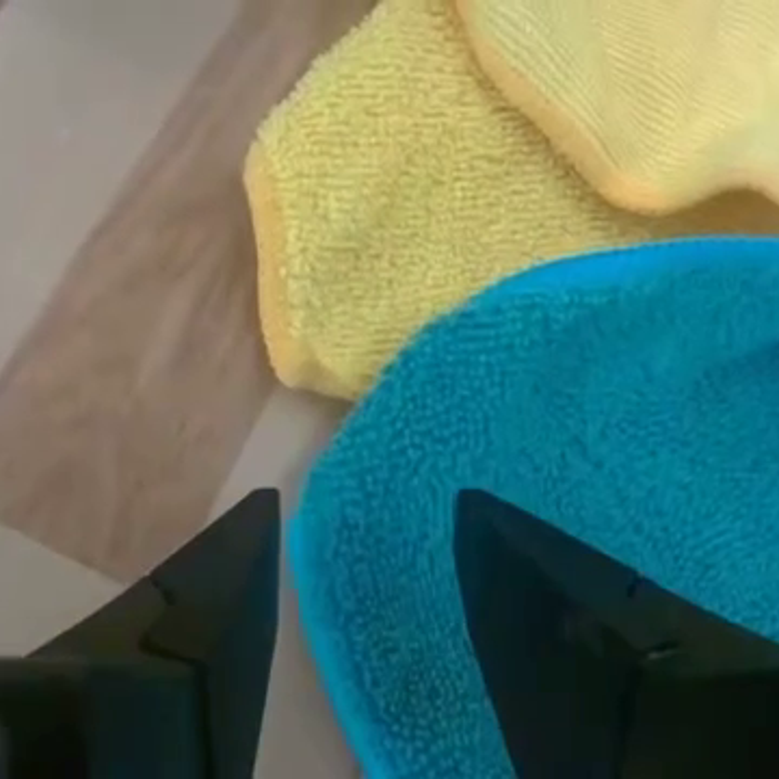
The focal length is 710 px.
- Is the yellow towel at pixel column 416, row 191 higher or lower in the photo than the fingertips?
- Higher
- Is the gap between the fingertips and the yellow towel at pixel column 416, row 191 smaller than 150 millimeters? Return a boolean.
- True
